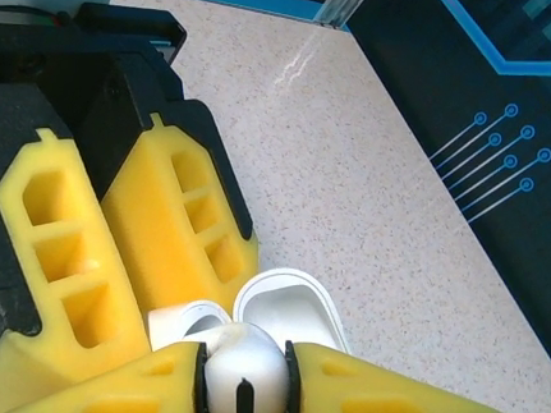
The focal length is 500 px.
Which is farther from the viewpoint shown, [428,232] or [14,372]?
[428,232]

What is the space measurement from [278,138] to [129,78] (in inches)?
18.88

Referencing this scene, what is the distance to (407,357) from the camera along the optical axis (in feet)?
1.670

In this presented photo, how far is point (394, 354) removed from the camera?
19.75 inches

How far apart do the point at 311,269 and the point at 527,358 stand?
0.302 m

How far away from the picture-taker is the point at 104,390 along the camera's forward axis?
71 mm

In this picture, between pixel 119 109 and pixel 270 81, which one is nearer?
pixel 119 109

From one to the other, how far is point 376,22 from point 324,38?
119mm

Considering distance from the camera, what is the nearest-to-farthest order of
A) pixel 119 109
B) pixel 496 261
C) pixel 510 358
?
pixel 119 109 → pixel 510 358 → pixel 496 261

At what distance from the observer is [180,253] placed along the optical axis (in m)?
0.113

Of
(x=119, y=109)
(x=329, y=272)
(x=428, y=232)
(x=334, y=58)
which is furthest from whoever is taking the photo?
(x=334, y=58)

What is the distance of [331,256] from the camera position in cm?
53.1

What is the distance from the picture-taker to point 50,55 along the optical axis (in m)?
0.103

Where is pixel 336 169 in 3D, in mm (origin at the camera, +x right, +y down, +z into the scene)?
(74, -46, 619)

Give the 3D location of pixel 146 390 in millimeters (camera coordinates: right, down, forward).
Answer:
(-18, 26, 71)

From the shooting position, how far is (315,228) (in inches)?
21.26

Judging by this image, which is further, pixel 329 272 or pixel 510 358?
pixel 510 358

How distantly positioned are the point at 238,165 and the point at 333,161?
14.4cm

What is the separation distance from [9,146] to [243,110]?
0.510m

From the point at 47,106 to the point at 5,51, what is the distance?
14 mm

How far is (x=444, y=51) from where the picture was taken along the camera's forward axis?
2.471 feet

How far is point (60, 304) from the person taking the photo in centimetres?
8.5

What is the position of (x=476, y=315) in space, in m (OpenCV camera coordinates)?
(0.233, 0.126, 0.606)
